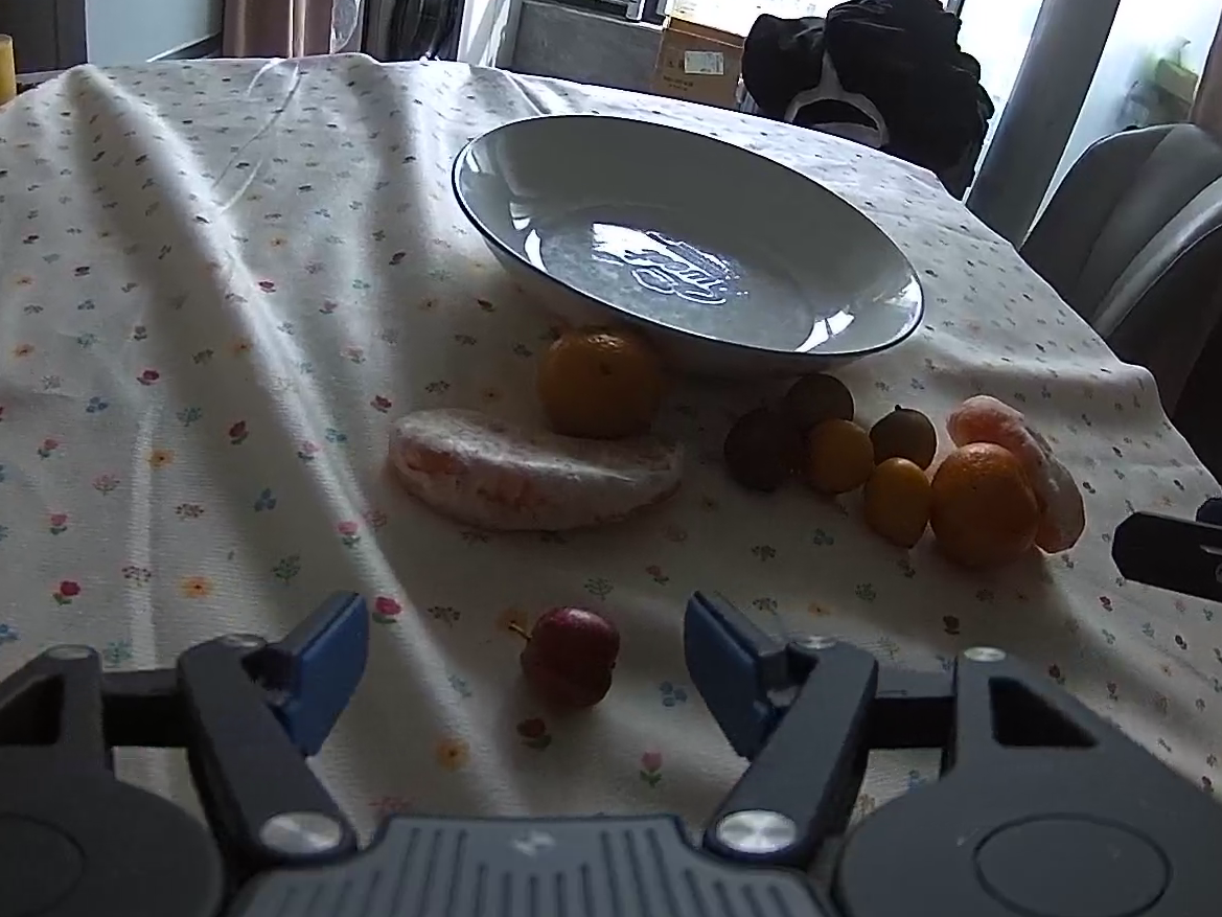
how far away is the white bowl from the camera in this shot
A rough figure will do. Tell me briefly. Roughly 349 millimeters from the viewpoint.
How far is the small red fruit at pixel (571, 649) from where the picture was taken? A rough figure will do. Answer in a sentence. I'd estimate 169 millimeters.
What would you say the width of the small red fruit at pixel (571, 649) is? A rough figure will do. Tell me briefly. The small red fruit at pixel (571, 649): about 20 millimeters.
